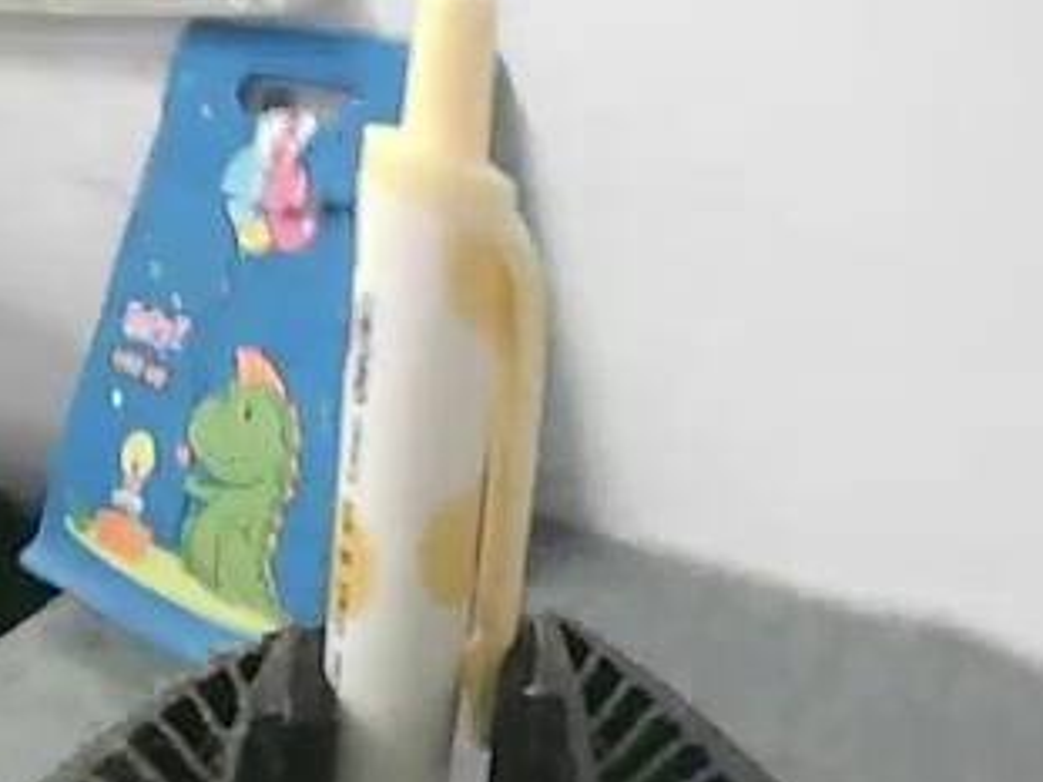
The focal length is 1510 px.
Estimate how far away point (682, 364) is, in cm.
62.5
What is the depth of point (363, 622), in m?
0.12
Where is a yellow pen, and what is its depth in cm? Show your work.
Pixel: (410, 340)
Opposite edges: (337, 575), (521, 590)
Size in pixels = √((521 - 337)² + (590 - 575)²) = 185 px
Actual size ≈ 1.5 cm
Depth = focal length · actual size / size in pixels = 1510 · 1.5 / 185 = 12.2 cm
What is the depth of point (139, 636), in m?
0.66
